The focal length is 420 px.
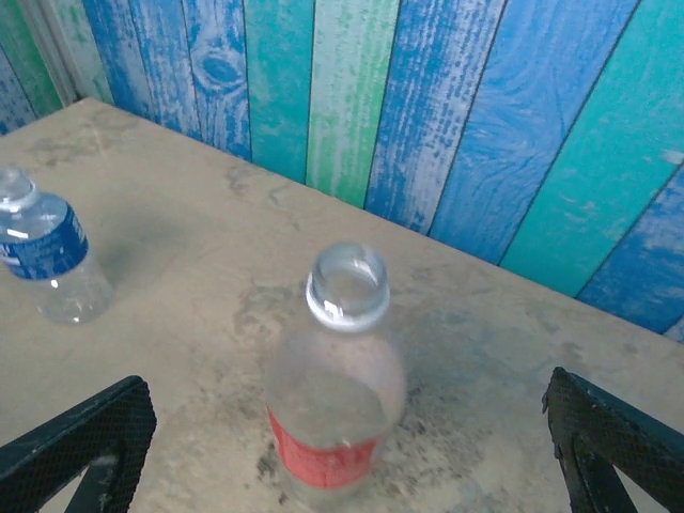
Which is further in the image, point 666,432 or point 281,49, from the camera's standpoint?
point 281,49

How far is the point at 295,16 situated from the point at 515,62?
0.240 meters

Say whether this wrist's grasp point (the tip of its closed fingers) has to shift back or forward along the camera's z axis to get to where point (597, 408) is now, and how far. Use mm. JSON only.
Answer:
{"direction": "back", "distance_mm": 21}

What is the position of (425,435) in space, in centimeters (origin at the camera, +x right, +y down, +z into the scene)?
(7.3, 15.8, 36.2)

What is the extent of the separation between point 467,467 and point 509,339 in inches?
5.64

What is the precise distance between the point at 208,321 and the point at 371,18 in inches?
13.61

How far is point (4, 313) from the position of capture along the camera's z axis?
1.347ft

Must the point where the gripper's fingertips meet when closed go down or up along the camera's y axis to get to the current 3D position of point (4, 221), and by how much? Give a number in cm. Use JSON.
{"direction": "up", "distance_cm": 5.8}

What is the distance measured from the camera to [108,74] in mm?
667

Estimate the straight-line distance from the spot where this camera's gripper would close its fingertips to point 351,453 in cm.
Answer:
11.8

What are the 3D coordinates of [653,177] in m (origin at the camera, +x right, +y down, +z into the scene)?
(0.286, -0.070, 0.380)

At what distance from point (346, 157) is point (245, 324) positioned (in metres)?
0.250

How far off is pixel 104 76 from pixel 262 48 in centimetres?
34.1

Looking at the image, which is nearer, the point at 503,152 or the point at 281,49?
the point at 503,152

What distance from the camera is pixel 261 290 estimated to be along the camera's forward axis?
45.3cm

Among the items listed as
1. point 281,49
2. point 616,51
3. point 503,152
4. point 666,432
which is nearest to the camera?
point 666,432

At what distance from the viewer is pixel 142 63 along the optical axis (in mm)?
617

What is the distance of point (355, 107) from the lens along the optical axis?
19.30 inches

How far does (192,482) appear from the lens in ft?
1.064

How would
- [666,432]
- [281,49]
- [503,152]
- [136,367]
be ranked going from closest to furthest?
1. [666,432]
2. [136,367]
3. [503,152]
4. [281,49]

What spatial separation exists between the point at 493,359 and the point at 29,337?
0.451 m

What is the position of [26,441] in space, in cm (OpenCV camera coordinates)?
(-5.0, 3.0, 6.5)

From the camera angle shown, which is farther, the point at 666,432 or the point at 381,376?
the point at 381,376

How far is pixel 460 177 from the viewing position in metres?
0.478

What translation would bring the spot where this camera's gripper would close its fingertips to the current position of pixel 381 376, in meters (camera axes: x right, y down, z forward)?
(0.015, 0.018, 0.079)

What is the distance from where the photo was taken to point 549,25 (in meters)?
0.349

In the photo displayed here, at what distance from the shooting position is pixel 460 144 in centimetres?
45.4
